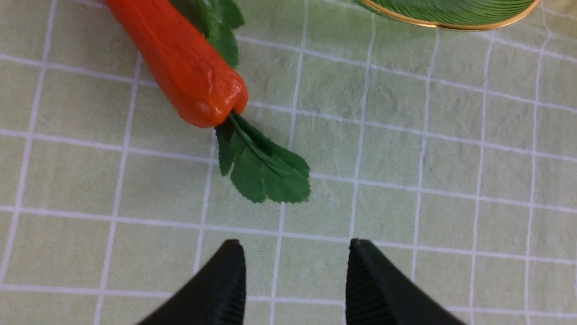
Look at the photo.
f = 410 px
The depth of pixel (41, 284) is 213 millimeters.
Of pixel (535, 51) and pixel (263, 183), the more distant from the viewpoint is pixel (535, 51).
The range from the camera to pixel (158, 183) is 234 millimeters.
The estimated depth of pixel (34, 161) from the camera is 217 millimeters.
Seen from the camera, pixel (47, 167) lies at a depth of 218 millimeters.
By my estimate, pixel (258, 276) is 246 millimeters from the camera.
The estimated distance from pixel (47, 167) to pixel (41, 284) is 61 millimeters.
